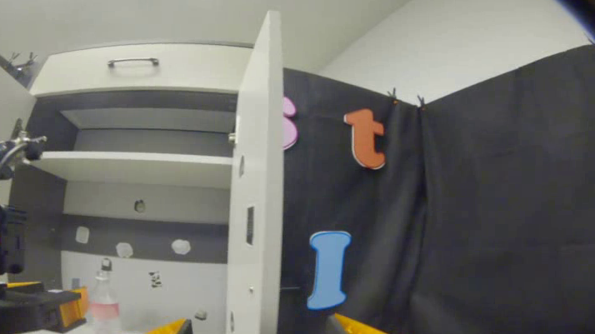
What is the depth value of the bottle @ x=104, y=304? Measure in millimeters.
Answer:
Its depth is about 341 millimeters.
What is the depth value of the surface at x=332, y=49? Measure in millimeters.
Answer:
Its depth is about 1874 millimeters.
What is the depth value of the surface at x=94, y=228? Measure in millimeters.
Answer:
Its depth is about 559 millimeters.
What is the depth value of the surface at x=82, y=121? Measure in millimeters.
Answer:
Its depth is about 548 millimeters.
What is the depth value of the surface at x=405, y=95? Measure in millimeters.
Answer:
Its depth is about 1263 millimeters.
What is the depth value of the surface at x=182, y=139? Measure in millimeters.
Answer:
Its depth is about 702 millimeters.
